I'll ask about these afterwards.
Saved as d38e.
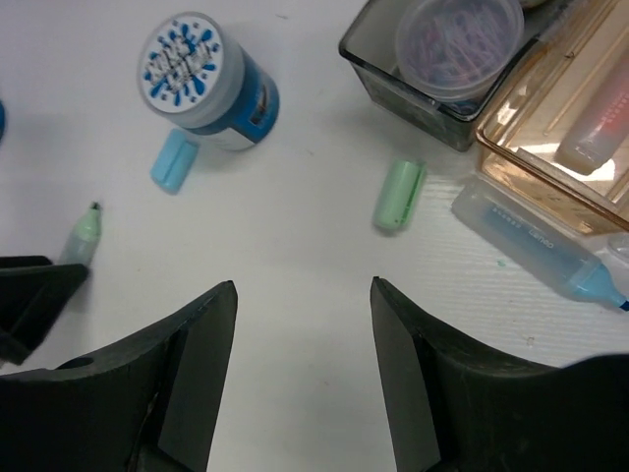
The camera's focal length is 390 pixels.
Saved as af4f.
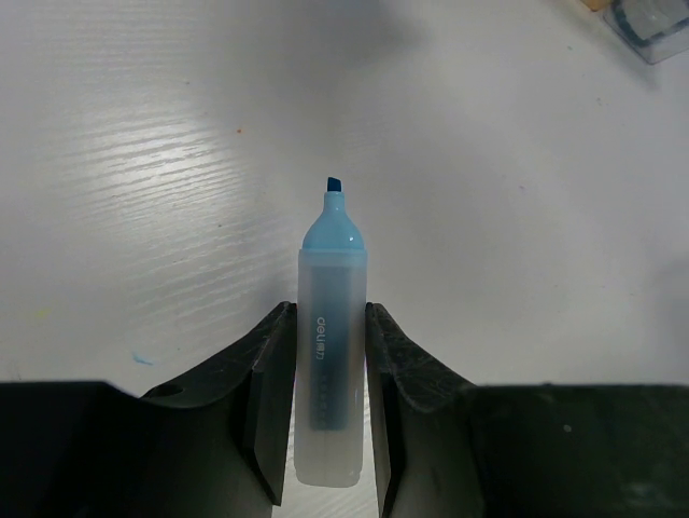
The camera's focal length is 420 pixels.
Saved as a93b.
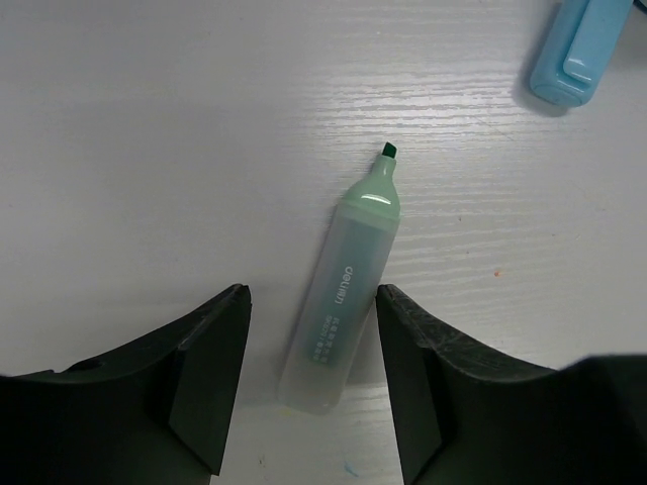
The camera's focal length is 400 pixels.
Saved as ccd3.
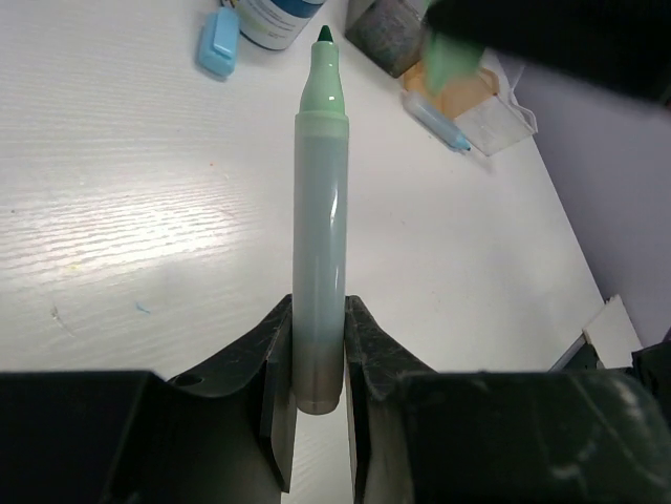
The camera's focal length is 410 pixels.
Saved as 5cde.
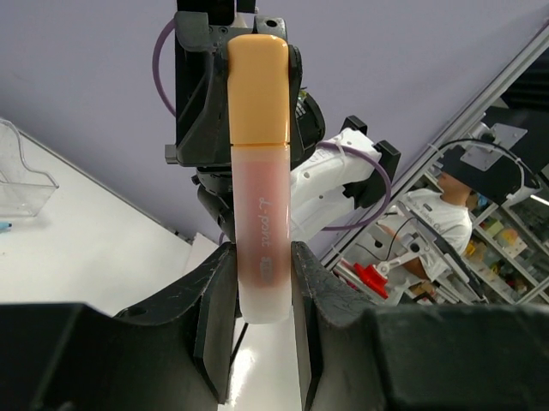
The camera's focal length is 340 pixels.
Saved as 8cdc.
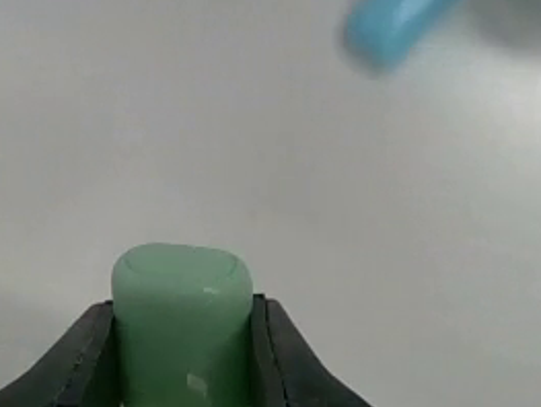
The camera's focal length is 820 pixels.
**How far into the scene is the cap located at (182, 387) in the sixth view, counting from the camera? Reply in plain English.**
The cap located at (182, 387) in the sixth view appears at a camera distance of 135 mm.

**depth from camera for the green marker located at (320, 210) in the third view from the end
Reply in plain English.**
The depth at the green marker located at (320, 210) in the third view from the end is 103 mm.

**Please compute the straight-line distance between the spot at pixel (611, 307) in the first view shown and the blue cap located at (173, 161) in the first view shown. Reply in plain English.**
A straight line from the spot at pixel (611, 307) in the first view shown to the blue cap located at (173, 161) in the first view shown would be 287 mm long.

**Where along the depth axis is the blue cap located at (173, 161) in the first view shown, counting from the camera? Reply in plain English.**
The depth of the blue cap located at (173, 161) in the first view shown is 283 mm.

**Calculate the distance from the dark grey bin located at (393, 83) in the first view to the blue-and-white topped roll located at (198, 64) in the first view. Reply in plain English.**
Measured point to point, the dark grey bin located at (393, 83) in the first view and the blue-and-white topped roll located at (198, 64) in the first view are 112 mm apart.

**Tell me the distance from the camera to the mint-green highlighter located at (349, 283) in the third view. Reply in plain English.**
In camera coordinates, the mint-green highlighter located at (349, 283) in the third view has a depth of 144 mm.

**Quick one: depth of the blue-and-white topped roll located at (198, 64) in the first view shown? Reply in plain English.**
The blue-and-white topped roll located at (198, 64) in the first view shown appears at a camera distance of 217 mm.

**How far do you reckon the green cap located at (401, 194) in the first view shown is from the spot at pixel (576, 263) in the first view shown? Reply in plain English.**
The estimated distance from the spot at pixel (576, 263) in the first view shown to the green cap located at (401, 194) in the first view shown is 96 mm.

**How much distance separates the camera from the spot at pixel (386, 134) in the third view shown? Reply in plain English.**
The depth at the spot at pixel (386, 134) in the third view shown is 150 mm.

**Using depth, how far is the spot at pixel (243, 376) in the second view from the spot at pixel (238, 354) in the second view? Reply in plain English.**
The vector from the spot at pixel (243, 376) in the second view to the spot at pixel (238, 354) in the second view has a length of 15 mm.

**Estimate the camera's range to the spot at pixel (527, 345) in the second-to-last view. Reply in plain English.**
From the look of it, the spot at pixel (527, 345) in the second-to-last view is 32 mm from the camera.

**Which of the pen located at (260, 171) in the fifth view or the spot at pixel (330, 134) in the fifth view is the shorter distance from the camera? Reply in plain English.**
Measured from the camera, the closer of the pen located at (260, 171) in the fifth view and the spot at pixel (330, 134) in the fifth view is the pen located at (260, 171) in the fifth view.

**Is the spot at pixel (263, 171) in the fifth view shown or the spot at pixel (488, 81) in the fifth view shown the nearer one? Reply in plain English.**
Comparing the spot at pixel (263, 171) in the fifth view shown and the spot at pixel (488, 81) in the fifth view shown, the smaller distance from the camera belongs to the spot at pixel (263, 171) in the fifth view shown.

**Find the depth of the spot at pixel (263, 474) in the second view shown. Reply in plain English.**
The image puts the spot at pixel (263, 474) in the second view shown at a depth of 85 mm.

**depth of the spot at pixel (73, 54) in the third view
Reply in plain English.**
The spot at pixel (73, 54) in the third view is at a depth of 140 mm.

